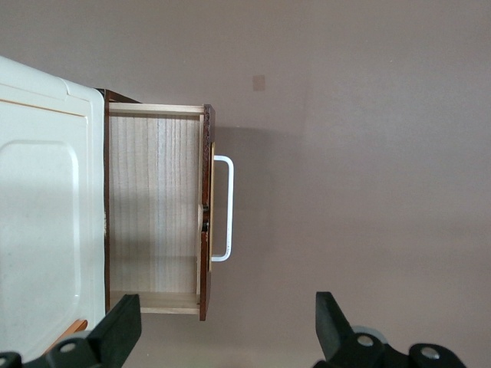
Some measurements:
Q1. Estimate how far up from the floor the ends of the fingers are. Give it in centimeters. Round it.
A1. 45 cm.

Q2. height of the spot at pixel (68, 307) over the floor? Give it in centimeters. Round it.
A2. 29 cm.

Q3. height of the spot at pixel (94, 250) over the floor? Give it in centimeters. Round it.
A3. 24 cm.

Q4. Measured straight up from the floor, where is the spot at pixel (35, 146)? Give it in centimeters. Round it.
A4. 33 cm.

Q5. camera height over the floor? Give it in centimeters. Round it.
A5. 61 cm.

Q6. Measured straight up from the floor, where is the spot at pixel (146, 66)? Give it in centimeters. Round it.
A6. 0 cm.

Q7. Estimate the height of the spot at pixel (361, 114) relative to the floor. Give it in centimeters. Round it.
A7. 0 cm.

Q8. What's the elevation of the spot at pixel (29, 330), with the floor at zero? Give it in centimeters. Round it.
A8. 35 cm.

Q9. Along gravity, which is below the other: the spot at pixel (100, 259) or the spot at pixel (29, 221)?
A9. The spot at pixel (100, 259).

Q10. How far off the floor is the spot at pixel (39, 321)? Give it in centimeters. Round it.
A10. 34 cm.

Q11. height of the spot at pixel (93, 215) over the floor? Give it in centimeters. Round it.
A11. 24 cm.

